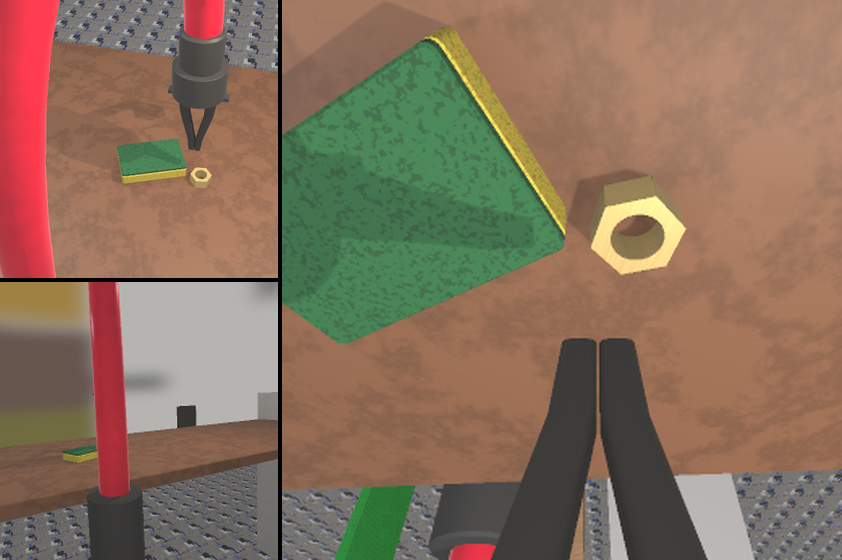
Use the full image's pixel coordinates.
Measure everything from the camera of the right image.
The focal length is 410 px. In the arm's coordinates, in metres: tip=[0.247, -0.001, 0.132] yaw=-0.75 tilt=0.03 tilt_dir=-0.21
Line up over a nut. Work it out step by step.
Nut: at (644, 244)
Spot straight below the gripper: (592, 212)
Gap right in the image ~ 0.021 m
Gap up in the image ~ -0.012 m
Image right, in the arm's axes = (cos(yaw), sin(yaw)) = (cos(-0.75), sin(-0.75)) = (0.732, -0.682)
Image up, in the arm's axes = (-sin(yaw), cos(yaw)) = (0.682, 0.732)
Move = gap right * image right + gap up * image up = 0.021 * (0.732, -0.682) + (-0.012) * (0.682, 0.732) = (0.007, -0.023) m
New position = tip + move = (0.247, -0.001) + (0.007, -0.023) = (0.254, -0.024) m
Distance to move = sqrt(0.007**2 + (-0.023)**2) = 0.024 m
Lined up before moving (within 0.02 m)? 0.024 >= 0.02, so no
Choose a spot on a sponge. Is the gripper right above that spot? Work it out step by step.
Sponge: at (384, 197)
Spot straight below the gripper: (592, 212)
Gap right in the image ~ -0.069 m
Gap up in the image ~ 0.022 m
Image right, in the arm's axes = (cos(yaw), sin(yaw)) = (cos(-0.75), sin(-0.75)) = (0.732, -0.682)
Image up, in the arm's axes = (-sin(yaw), cos(yaw)) = (0.682, 0.732)
Move = gap right * image right + gap up * image up = -0.069 * (0.732, -0.682) + 0.022 * (0.682, 0.732) = (-0.036, 0.063) m
New position = tip + move = (0.247, -0.001) + (-0.036, 0.063) = (0.211, 0.062) m
Distance to move = sqrt((-0.036)**2 + 0.063**2) = 0.073 m
Lined up (within 0.02 m)? 0.073 >= 0.02, so no
